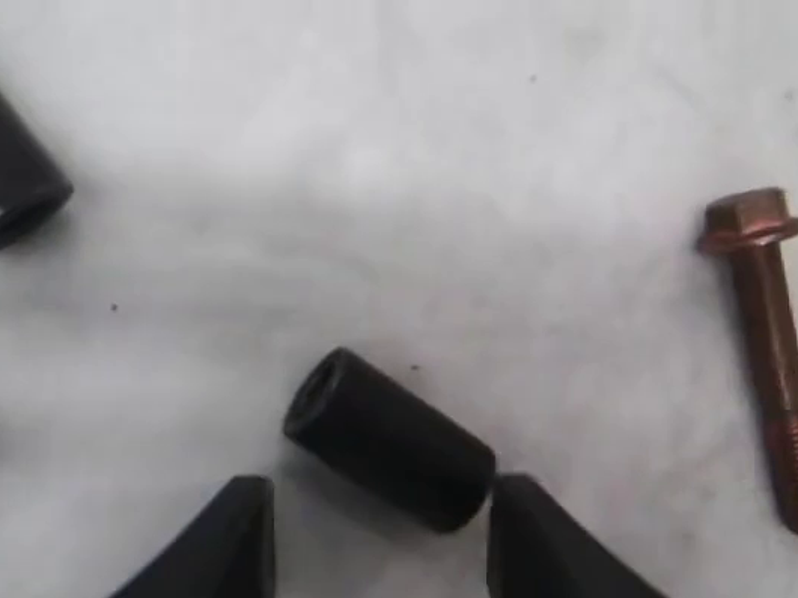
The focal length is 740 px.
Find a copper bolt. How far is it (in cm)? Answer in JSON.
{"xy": [771, 362], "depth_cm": 15.2}
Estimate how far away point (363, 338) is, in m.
0.136
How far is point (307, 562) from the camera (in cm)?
13.2
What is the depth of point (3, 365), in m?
0.118
